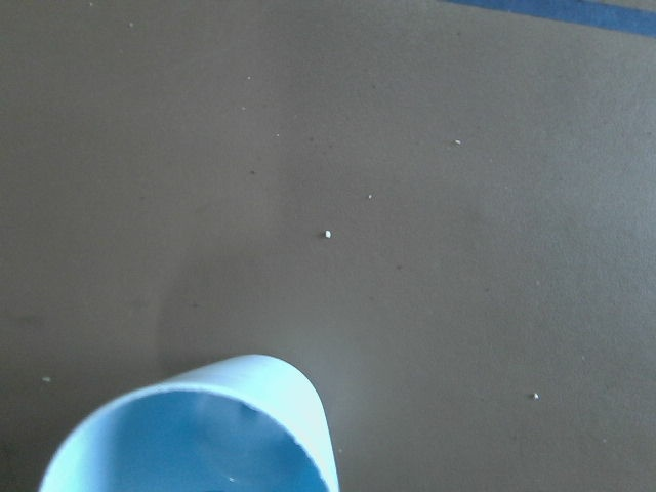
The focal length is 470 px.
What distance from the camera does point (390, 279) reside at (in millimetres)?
197

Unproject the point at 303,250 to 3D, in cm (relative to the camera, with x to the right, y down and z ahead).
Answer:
(-1.1, 0.3, 19.8)

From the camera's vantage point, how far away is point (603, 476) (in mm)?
192

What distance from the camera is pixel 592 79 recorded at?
194 millimetres

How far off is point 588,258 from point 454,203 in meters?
0.059

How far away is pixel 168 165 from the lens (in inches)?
7.94

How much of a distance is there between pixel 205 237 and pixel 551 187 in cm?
14.5

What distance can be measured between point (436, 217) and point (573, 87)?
3.06 inches

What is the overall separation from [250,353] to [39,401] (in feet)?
0.307

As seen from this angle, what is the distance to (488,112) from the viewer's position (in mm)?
196

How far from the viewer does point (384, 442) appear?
195 millimetres

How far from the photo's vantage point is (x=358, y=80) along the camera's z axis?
199mm

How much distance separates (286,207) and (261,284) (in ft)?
0.111

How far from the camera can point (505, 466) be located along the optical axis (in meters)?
0.193

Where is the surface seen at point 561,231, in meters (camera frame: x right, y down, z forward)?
(0.095, -0.005, 0.194)

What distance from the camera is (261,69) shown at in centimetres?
20.1

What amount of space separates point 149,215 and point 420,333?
12.5 centimetres

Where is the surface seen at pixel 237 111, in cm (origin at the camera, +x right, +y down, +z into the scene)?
(-3.9, -5.6, 20.1)
